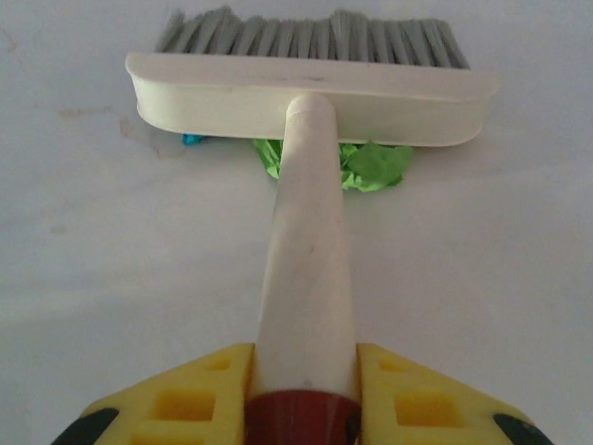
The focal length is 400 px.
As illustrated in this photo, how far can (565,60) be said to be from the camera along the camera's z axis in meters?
0.20

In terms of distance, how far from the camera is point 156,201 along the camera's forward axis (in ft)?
0.56

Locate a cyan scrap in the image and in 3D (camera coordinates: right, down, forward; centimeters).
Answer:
(191,139), at (-4.7, -3.8, 18.0)

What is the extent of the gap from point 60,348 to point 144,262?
41mm

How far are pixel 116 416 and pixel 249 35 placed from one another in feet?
0.59

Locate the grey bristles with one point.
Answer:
(310, 30)

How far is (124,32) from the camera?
227 millimetres

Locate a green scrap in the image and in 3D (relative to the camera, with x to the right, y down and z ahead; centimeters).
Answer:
(376,166), at (3.3, -2.3, 16.3)

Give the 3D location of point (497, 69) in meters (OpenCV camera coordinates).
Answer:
(0.104, -0.079, 0.202)

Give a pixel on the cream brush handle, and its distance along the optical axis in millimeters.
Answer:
(305, 287), 92 millimeters

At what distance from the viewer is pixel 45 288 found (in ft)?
0.50

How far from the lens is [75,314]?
146 millimetres

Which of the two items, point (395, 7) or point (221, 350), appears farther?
point (395, 7)

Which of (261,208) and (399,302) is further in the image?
(261,208)

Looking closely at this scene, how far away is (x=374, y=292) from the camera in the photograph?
0.15 meters

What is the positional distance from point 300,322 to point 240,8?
21.4 cm

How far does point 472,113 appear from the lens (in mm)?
158

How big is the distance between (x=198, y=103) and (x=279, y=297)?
10.0cm

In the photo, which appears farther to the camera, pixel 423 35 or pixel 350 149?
pixel 423 35

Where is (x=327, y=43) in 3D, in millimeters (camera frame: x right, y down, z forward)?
(16, -89, 196)

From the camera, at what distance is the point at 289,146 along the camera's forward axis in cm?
13.9
